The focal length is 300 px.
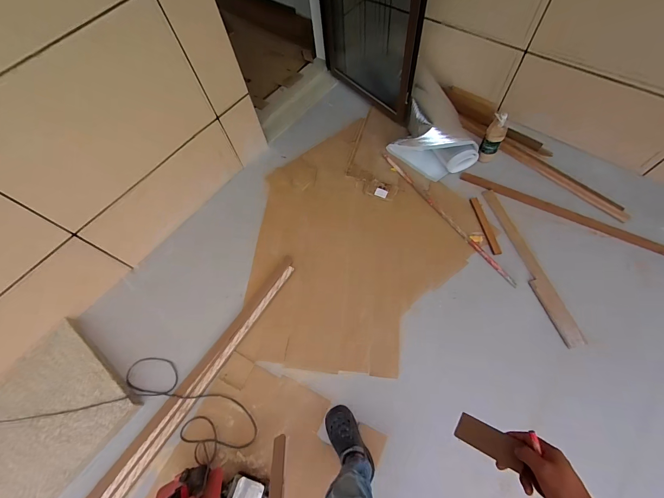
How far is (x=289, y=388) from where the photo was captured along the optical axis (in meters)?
1.36

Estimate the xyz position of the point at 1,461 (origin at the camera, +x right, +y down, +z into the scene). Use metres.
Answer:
(-1.371, 0.882, 1.266)

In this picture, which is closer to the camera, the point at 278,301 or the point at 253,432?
the point at 253,432

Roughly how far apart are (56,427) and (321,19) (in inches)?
97.50

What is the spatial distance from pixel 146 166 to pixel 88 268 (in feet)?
1.89

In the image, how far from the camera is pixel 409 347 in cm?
148.0

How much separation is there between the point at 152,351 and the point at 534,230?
2.09 m

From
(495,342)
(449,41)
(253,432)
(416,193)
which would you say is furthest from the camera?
(449,41)

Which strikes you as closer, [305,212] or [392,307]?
[392,307]

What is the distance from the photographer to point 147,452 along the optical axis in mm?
1289

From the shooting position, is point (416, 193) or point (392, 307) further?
point (416, 193)

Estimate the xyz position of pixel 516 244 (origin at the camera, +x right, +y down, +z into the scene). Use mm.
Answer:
(923, -23, 1529)

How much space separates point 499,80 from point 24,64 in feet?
6.94

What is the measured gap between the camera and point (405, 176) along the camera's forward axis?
5.830ft

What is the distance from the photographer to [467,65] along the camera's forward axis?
1.89 meters

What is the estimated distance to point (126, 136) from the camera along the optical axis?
1402 millimetres

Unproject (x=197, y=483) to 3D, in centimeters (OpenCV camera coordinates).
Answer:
(-48.6, 84.6, 110.0)

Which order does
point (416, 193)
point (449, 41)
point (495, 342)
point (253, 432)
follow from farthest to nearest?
point (449, 41) → point (416, 193) → point (495, 342) → point (253, 432)

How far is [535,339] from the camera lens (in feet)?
4.60

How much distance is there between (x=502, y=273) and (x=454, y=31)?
1498mm

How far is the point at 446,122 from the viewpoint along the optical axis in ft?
5.83

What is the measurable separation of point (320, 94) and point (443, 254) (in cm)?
133.0

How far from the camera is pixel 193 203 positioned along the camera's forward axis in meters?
1.77
